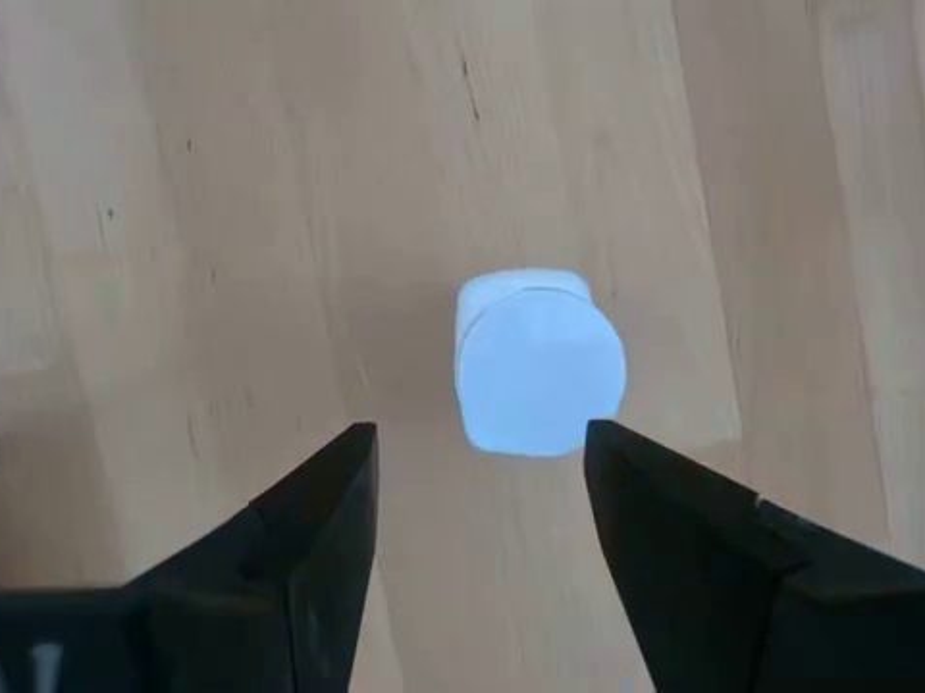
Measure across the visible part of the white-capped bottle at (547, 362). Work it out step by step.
Actual size ≈ 3.9 cm
Opposite edges: (455, 362), (625, 362)
Size in the image = 625 − 455 = 170 px
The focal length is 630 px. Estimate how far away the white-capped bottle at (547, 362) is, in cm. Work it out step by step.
Distance = focal length × actual size / size in the image = 630 × 3.9 / 170 = 14.5 cm
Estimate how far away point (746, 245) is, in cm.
21.9
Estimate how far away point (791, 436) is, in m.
0.224
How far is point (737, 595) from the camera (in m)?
0.064
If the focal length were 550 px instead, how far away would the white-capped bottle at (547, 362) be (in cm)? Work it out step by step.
Distance = focal length × actual size / size in the image = 550 × 3.9 / 170 = 12.6 cm
